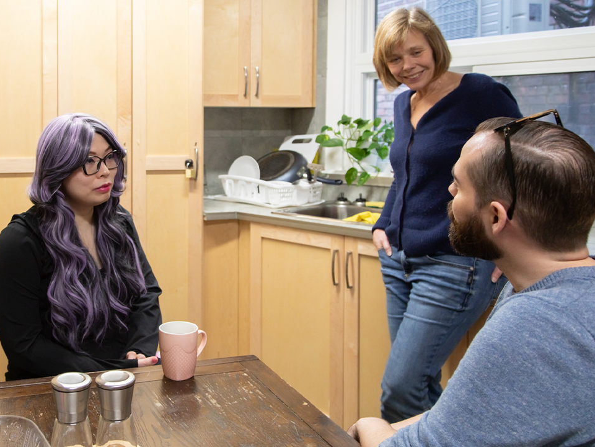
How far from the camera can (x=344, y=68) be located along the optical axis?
326cm

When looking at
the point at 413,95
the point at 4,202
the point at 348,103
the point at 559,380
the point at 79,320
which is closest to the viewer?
the point at 559,380

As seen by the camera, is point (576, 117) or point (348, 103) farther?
point (348, 103)

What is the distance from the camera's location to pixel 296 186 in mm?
3014

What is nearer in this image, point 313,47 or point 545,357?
point 545,357

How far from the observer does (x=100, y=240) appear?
1708 millimetres

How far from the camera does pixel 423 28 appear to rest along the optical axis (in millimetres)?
1875

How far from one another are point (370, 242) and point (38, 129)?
4.19 feet

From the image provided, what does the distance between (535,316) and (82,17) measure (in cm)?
219

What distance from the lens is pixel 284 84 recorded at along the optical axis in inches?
127

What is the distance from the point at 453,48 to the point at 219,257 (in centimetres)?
134

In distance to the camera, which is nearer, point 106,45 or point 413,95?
point 413,95

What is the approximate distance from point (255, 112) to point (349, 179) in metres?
0.74

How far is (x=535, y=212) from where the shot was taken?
2.94 ft

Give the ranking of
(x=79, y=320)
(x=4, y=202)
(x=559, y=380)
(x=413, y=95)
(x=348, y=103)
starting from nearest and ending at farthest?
(x=559, y=380), (x=79, y=320), (x=413, y=95), (x=4, y=202), (x=348, y=103)

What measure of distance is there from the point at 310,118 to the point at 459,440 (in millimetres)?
2726

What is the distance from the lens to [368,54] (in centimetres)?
319

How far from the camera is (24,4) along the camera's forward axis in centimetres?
238

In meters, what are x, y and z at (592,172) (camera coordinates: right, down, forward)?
(0.38, -0.07, 0.87)

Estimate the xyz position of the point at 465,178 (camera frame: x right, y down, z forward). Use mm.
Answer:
(247, -66, 997)

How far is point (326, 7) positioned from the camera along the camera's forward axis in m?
3.30

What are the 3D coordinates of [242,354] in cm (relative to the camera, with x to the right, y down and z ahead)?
(-24, 58, 297)

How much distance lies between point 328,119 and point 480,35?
2.79 feet
